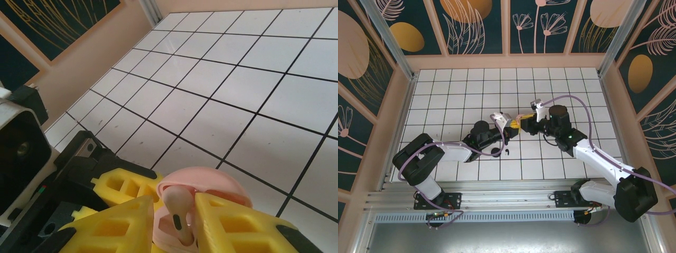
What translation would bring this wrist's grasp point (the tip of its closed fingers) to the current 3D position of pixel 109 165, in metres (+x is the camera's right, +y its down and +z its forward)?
(-0.040, -0.011, 0.040)

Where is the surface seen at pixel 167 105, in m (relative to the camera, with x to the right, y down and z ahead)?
(-0.004, -0.050, 0.452)

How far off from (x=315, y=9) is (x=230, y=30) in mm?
178

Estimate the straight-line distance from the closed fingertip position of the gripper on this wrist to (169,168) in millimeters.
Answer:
263

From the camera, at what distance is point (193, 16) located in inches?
25.93

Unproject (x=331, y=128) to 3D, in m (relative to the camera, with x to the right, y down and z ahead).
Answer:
(0.221, 0.000, 0.282)

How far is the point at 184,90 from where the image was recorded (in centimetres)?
46.0

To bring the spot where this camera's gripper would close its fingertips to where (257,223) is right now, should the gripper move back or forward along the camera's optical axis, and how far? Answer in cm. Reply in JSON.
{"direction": "back", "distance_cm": 2.9}

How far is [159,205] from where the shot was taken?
11.9cm

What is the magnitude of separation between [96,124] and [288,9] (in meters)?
0.532

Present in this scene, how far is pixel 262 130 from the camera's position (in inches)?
12.76

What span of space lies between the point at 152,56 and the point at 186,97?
244 millimetres

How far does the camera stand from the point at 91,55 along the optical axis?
27.42 inches

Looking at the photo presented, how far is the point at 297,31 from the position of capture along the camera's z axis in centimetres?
42.1

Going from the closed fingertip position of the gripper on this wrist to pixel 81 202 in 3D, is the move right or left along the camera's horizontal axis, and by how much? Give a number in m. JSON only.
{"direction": "left", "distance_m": 0.058}

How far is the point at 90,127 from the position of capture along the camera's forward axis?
52.8 cm

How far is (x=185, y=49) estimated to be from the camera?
0.559m

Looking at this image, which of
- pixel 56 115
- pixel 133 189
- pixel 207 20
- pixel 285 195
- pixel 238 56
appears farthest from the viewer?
pixel 56 115

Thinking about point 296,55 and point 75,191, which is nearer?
point 75,191

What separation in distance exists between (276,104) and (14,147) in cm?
35.2

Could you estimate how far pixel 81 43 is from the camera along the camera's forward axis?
665mm

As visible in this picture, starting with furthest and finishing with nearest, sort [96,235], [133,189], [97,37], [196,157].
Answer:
[97,37], [196,157], [133,189], [96,235]

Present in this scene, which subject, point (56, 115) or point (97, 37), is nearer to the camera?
point (56, 115)

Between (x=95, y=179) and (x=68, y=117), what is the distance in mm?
542

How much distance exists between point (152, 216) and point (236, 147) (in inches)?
10.31

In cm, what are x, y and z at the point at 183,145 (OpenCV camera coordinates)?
(2.6, 3.0, 37.0)

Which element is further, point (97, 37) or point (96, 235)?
point (97, 37)
